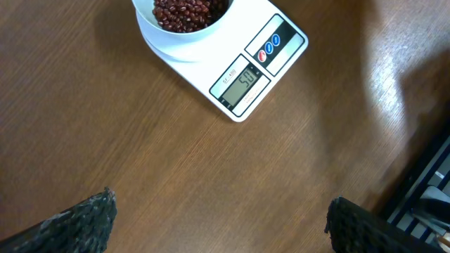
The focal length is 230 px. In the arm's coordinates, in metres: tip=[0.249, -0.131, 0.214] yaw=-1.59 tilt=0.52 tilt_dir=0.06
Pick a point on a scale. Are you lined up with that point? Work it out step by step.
Scale: at (233, 58)
Spot straight below the gripper: (231, 161)
Offset right in the image ≈ 0.002 m
Offset up in the image ≈ 0.138 m
Image right, in the arm's axes = (cos(yaw), sin(yaw)) = (cos(-1.59), sin(-1.59)) = (-0.019, -1.000)
Image up, in the arm's axes = (-sin(yaw), cos(yaw)) = (1.000, -0.019)
Move = offset right * image right + offset up * image up = 0.002 * (-0.019, -1.000) + 0.138 * (1.000, -0.019) = (0.138, -0.005) m
Target = tip + move = (0.249, -0.131) + (0.138, -0.005) = (0.387, -0.136) m
Length of the move = sqrt(0.138^2 + (-0.005)^2) = 0.138 m
Lined up (within 0.02 m)? 0.138 >= 0.02, so no
